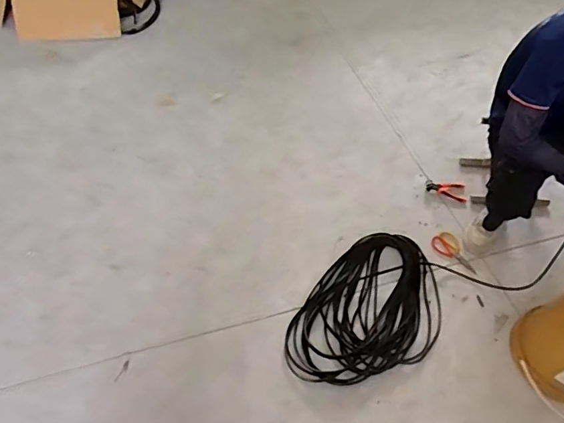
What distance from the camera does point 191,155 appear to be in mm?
1983

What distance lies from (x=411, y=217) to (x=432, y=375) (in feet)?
1.99

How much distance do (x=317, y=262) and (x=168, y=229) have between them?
59.7 cm

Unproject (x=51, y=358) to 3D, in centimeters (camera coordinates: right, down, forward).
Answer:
(-74.8, 47.7, 139.6)

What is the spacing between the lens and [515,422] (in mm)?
1359

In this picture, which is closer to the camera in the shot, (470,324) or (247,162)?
(470,324)

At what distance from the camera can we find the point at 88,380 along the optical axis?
1367 mm

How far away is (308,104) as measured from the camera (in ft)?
7.31

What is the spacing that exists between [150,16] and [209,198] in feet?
4.17

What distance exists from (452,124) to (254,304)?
1297 millimetres

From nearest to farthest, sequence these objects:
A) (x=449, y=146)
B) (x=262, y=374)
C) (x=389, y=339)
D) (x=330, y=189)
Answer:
(x=262, y=374) < (x=389, y=339) < (x=330, y=189) < (x=449, y=146)

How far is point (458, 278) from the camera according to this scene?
5.464 feet

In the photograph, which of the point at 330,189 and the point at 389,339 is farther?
the point at 330,189

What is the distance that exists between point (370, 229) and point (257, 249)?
447 millimetres

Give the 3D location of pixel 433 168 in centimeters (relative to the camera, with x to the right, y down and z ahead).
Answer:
(65.9, -18.5, 196.7)

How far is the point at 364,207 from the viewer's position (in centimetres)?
180.6

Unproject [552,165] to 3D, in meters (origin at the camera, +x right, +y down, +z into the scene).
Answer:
(0.835, -0.142, 1.417)

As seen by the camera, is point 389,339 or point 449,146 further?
point 449,146

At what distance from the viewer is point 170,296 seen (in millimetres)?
1543

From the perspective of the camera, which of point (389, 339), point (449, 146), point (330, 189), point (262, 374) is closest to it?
point (262, 374)

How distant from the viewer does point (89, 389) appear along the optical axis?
135.1cm

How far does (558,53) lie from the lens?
4.094 ft

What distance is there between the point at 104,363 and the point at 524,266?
1541mm
